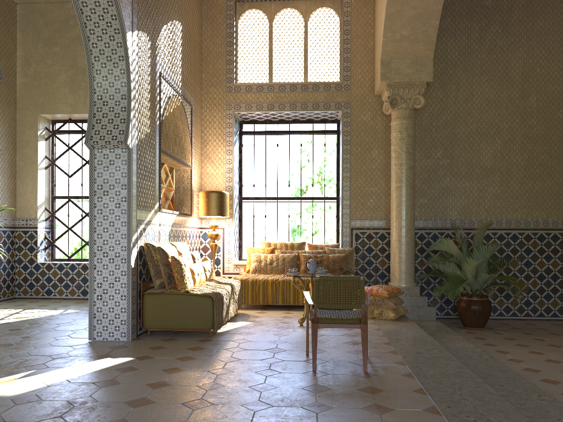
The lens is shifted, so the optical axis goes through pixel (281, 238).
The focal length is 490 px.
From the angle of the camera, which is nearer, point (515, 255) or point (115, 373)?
point (115, 373)

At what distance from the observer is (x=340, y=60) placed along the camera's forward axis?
12.8 metres

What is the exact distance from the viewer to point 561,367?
307 inches

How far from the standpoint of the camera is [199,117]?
492 inches

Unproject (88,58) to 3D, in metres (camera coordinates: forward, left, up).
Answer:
(7.71, 3.06, 2.85)

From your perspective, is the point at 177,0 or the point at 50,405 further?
the point at 177,0

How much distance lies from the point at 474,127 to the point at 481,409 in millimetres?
9247

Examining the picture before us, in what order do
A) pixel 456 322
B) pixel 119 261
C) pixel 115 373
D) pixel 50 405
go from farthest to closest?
pixel 456 322
pixel 119 261
pixel 115 373
pixel 50 405

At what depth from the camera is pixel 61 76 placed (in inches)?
514

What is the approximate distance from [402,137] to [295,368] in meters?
7.22

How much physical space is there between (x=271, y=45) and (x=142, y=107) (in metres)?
5.79

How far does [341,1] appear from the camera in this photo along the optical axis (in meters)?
12.8

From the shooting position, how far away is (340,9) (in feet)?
42.1

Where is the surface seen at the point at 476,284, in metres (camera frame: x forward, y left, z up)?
(10.53, -4.21, -1.01)

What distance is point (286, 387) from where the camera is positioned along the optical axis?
5.50 metres

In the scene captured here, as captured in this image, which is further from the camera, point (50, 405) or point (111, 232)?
point (111, 232)

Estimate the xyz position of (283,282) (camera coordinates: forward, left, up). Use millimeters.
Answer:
(11336, -45, -1037)

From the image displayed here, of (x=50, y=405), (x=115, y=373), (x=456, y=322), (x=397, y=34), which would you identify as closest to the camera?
(x=50, y=405)

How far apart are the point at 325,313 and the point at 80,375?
3.21m

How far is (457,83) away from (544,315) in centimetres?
624

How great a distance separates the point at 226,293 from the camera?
908 centimetres

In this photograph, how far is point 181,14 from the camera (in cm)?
1075

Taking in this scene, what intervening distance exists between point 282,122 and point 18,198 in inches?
294
